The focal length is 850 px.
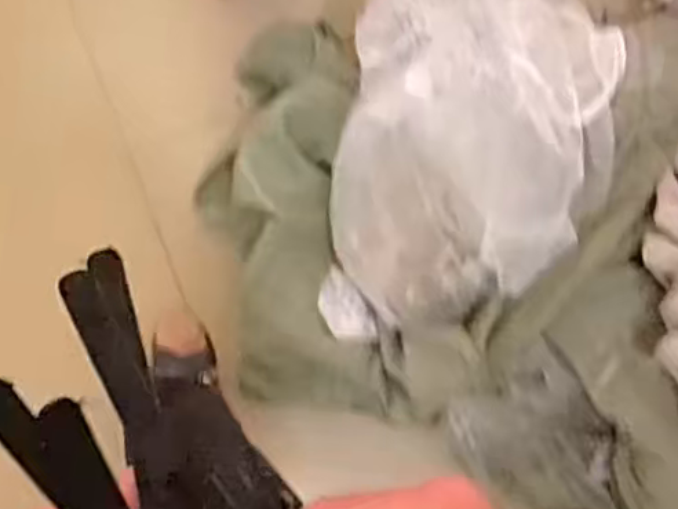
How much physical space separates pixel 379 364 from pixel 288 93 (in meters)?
0.368

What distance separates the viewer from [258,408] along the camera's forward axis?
3.770ft

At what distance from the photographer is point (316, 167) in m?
1.091

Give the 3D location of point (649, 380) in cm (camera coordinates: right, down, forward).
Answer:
(39.0, 15.9, 106.4)

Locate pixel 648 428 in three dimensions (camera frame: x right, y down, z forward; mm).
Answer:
(401, 227, 1098)

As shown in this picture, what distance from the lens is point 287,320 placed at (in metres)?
1.126

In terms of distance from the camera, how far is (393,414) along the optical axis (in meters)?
1.102

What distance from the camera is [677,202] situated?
1.054 m

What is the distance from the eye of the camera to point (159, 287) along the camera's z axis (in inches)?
46.61

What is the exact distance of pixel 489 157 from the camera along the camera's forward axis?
38.60 inches

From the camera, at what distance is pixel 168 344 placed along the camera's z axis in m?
1.092

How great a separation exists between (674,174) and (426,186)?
1.063 ft

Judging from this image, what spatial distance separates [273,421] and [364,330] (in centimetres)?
18.2

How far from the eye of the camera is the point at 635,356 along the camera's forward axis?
42.00 inches

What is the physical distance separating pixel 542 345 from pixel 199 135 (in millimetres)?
546

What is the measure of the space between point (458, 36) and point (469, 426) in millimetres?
506

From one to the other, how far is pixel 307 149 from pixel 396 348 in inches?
11.08

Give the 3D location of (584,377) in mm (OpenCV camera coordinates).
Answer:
(319, 160, 1098)
